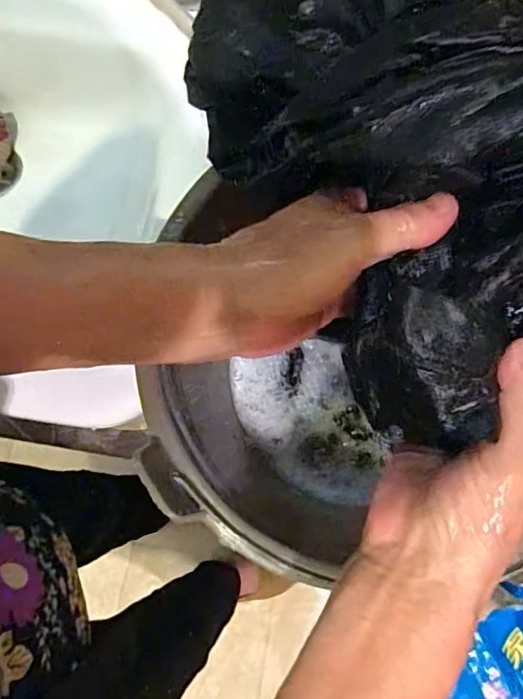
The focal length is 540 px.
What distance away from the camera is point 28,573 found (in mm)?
360

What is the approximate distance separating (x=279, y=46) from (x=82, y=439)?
34.9cm

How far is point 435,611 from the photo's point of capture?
0.192m

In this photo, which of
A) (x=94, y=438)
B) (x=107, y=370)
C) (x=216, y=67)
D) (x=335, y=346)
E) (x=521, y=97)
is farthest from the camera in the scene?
(x=94, y=438)

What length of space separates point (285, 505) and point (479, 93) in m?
0.308

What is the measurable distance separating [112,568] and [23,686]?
2.573ft

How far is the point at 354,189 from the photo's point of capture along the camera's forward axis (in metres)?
0.243

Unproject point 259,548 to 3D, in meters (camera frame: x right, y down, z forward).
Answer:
(0.000, 0.100, 0.277)

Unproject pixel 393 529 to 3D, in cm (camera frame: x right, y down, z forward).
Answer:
(5.5, 7.3, 21.8)

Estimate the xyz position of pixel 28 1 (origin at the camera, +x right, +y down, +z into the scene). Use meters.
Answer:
(-0.196, -0.297, 0.468)

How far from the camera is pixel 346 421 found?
413mm

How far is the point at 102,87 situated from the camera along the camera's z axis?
508mm

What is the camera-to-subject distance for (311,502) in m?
0.401

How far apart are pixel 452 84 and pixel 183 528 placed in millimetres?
1045

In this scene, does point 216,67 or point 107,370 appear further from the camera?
point 107,370

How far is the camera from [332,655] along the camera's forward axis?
0.202 m

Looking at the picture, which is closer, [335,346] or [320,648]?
[320,648]

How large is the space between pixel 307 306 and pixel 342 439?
0.211 m

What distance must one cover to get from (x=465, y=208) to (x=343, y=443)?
0.231 m

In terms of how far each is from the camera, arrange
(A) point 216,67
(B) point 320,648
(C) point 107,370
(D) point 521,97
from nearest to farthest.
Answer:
(D) point 521,97, (B) point 320,648, (A) point 216,67, (C) point 107,370

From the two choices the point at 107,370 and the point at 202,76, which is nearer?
the point at 202,76

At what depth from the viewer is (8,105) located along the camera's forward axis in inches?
22.57

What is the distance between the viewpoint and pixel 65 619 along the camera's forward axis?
0.387 m
